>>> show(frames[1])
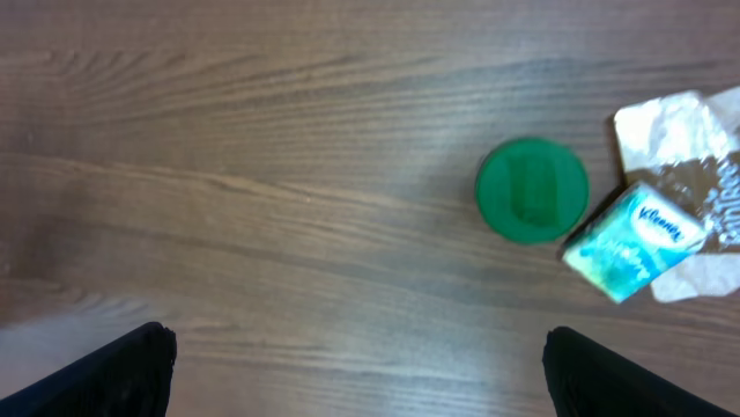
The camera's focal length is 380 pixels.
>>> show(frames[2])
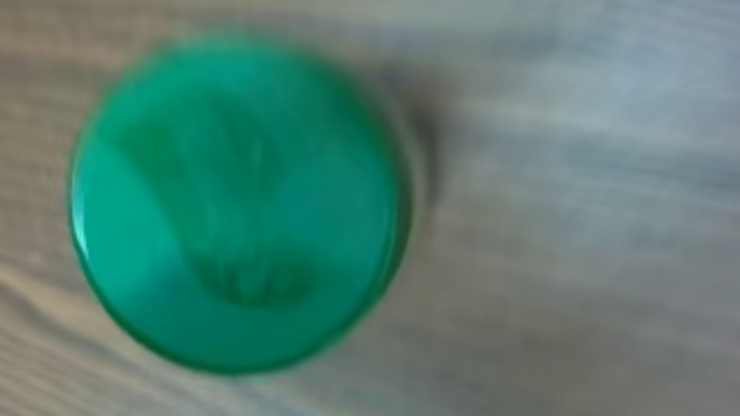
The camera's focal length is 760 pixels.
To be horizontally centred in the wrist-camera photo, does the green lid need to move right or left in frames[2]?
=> Right
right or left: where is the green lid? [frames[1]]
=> Right
